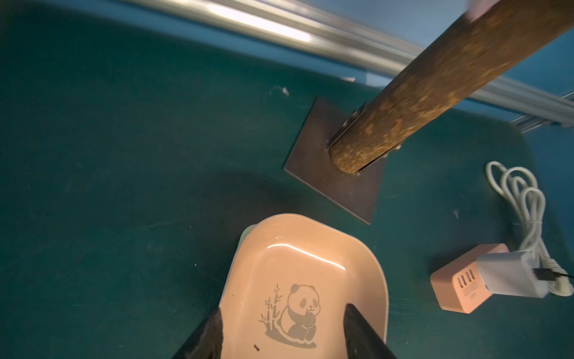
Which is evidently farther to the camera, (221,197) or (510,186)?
(510,186)

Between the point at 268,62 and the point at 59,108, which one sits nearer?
the point at 59,108

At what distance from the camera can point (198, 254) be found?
202 millimetres

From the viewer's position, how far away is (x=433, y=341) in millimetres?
268

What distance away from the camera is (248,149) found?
248 mm

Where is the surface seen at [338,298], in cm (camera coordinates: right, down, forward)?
(5.3, 9.3, 19.2)

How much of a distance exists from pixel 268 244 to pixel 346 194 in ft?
0.485

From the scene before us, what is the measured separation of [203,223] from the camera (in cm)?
21.0

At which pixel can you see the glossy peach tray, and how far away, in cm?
(298,280), 18.4 cm

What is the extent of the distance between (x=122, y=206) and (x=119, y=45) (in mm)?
178

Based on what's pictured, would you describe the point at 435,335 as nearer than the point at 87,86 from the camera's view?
No

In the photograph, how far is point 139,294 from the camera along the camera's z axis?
178mm

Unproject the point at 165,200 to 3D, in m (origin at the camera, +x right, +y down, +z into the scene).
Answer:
(-0.120, 0.007, 0.204)

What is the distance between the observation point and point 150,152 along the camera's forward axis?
0.211 metres

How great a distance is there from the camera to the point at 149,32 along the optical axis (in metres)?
0.245

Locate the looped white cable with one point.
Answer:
(521, 199)

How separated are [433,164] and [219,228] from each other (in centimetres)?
37.9

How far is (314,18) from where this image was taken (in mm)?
237

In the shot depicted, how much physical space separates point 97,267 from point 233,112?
201 mm
